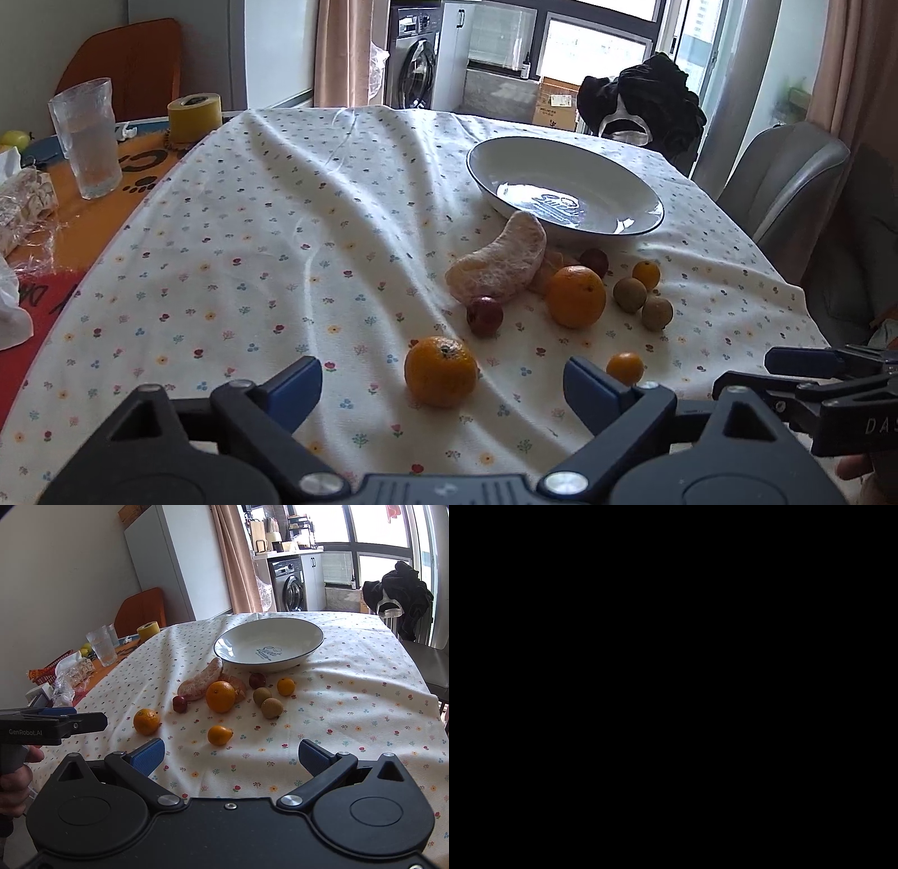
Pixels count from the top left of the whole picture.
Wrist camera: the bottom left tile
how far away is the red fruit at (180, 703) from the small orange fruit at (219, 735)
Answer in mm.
Just about 100mm.

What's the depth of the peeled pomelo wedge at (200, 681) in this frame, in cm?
I'd say 32.8cm.

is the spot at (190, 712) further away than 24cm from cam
yes

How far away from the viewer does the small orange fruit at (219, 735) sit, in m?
Approximately 0.243m.

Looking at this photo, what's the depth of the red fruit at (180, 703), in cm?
Its depth is about 31.2cm.

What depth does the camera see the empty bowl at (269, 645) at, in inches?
Somewhere near 16.7in.

